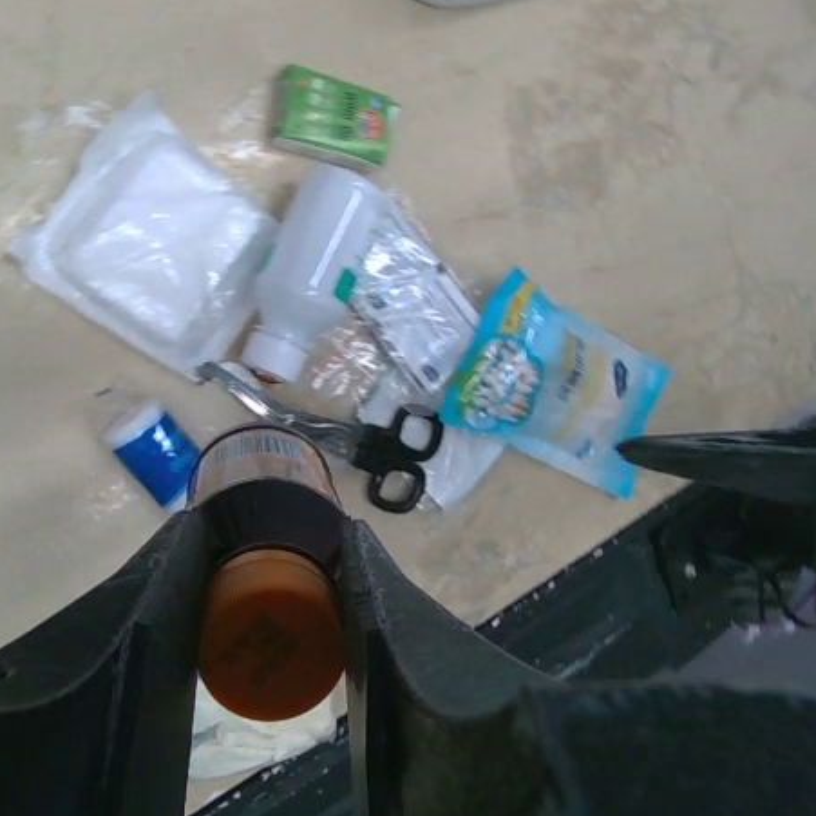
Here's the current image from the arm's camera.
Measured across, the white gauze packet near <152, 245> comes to 10.3 cm.
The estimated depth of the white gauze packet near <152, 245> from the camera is 31.3 cm.
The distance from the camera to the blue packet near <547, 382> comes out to 41.6 cm.
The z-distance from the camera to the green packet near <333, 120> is 34.3 cm.
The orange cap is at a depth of 12.5 cm.
